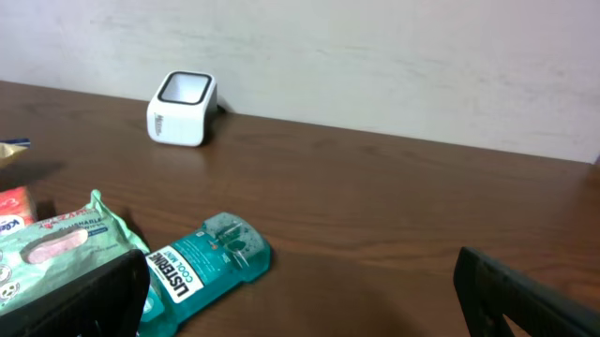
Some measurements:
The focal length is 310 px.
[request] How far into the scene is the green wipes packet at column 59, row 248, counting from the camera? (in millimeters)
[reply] Around 248 millimetres.
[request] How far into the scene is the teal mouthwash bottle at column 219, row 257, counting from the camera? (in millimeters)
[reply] Around 264 millimetres.
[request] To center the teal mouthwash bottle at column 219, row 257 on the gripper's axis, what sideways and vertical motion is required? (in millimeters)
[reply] 68 millimetres to the left, 110 millimetres down.
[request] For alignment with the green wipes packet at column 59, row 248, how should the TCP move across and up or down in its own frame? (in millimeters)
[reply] 196 millimetres to the left, 93 millimetres down.
